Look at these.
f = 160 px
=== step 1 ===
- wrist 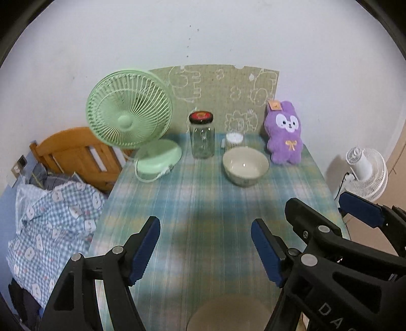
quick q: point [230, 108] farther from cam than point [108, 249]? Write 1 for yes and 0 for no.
1
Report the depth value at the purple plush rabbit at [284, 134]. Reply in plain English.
Measured from the camera, the purple plush rabbit at [284, 134] is 17.4 in away.
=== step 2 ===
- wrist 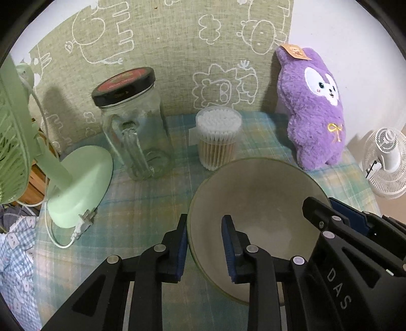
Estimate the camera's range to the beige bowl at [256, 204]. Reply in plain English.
The distance between the lens and the beige bowl at [256, 204] is 5.9 in.
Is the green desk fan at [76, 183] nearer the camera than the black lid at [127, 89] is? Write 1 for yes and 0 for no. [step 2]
0
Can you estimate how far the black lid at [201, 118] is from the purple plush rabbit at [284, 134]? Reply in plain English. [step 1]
The actual distance between the purple plush rabbit at [284, 134] and the black lid at [201, 118] is close to 10.5 in.
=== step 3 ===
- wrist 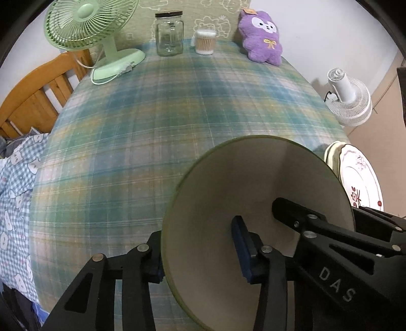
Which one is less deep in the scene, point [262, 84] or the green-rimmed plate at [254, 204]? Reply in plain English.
Weighing point [262, 84] against the green-rimmed plate at [254, 204] for camera distance, the nearer is the green-rimmed plate at [254, 204].
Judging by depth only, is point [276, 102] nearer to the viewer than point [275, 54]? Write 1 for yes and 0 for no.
1
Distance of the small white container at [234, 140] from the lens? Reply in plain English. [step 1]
Measured from the camera, the small white container at [234, 140] is 18.2 in away.
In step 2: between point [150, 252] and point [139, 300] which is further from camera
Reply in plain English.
Seen from the camera, of point [150, 252] and point [139, 300] the further one is point [150, 252].
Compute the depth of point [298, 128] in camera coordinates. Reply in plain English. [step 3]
Point [298, 128] is at a depth of 9.7 in.
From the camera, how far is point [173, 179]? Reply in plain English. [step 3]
Relative to the camera, point [173, 179] sits at a depth of 7.3 in.
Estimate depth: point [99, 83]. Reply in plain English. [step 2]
Measured from the camera, point [99, 83] is 7.6 in away.
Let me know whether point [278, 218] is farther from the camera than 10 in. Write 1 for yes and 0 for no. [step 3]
0
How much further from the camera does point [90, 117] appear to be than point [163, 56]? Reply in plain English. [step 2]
The distance from the camera to point [90, 117] exceeds that to point [163, 56] by 2.1 in.
